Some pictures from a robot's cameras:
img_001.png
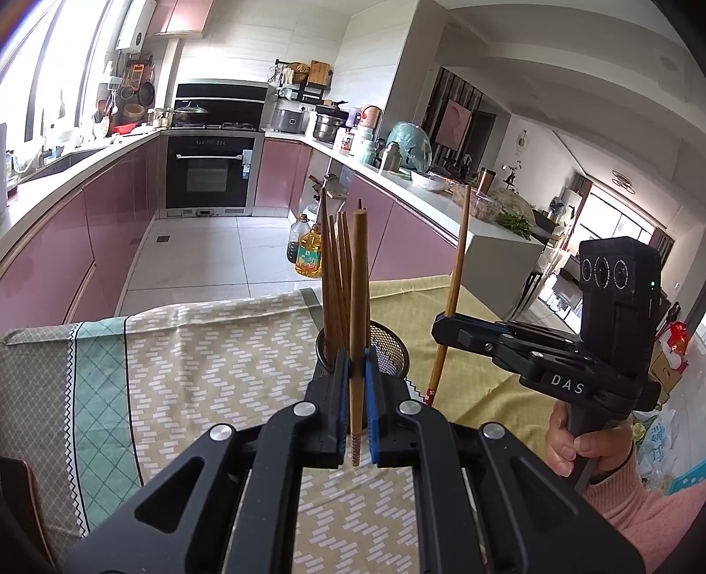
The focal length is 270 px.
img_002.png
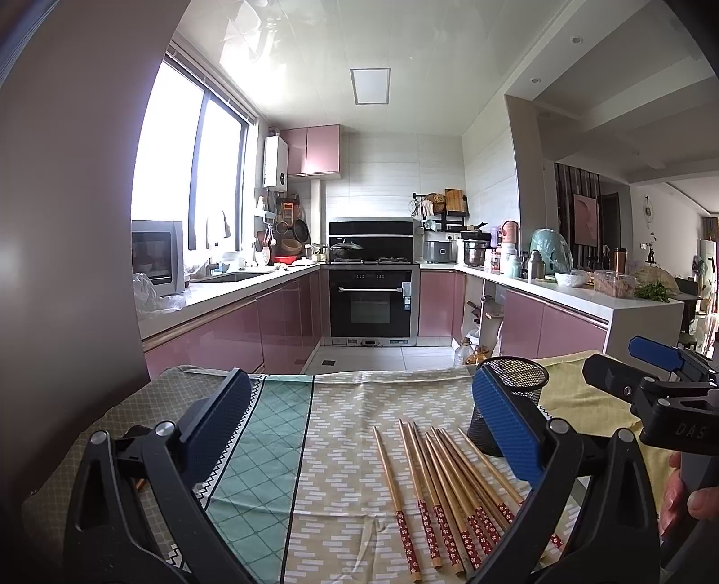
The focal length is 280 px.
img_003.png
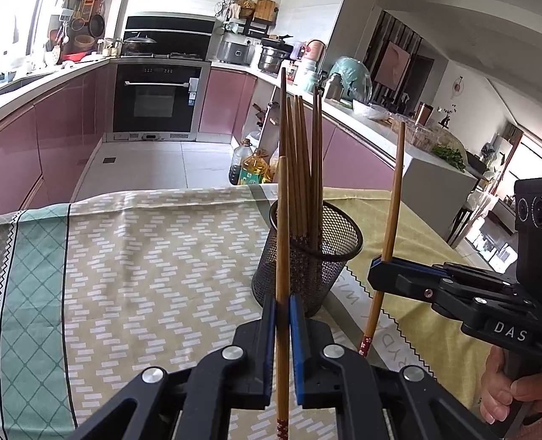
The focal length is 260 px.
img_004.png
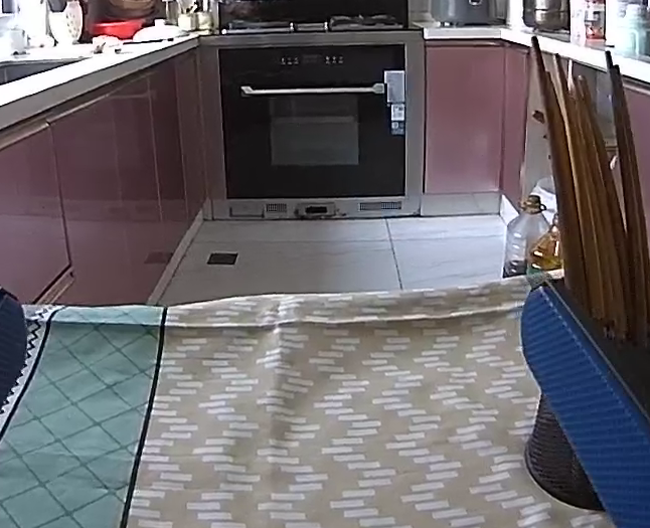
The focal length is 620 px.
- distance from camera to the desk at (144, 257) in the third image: 10.3 inches
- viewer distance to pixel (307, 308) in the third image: 9.7 inches
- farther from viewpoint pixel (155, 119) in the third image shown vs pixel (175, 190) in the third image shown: pixel (155, 119) in the third image shown
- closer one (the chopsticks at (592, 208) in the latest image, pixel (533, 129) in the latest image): the chopsticks at (592, 208) in the latest image
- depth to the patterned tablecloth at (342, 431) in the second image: 12.6 inches
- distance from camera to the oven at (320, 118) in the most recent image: 96.1 inches
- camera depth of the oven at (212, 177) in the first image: 75.5 inches
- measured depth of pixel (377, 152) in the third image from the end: 111.3 inches
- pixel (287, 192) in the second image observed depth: 113.7 inches
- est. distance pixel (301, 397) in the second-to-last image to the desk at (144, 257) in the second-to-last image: 9.8 inches
